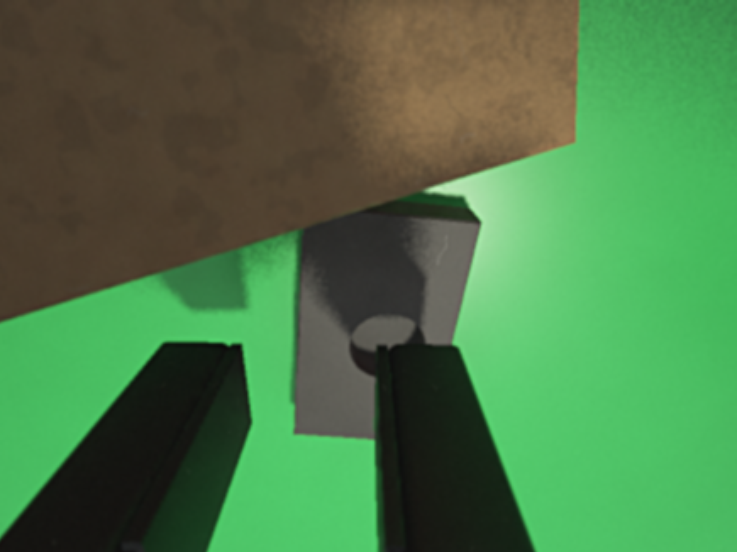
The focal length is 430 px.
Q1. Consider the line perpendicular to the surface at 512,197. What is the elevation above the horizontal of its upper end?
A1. 90°.

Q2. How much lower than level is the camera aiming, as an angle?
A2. 65°.

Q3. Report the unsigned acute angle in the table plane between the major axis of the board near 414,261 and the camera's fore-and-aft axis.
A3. 10°.

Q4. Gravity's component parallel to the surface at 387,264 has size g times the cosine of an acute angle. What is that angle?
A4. 90°.

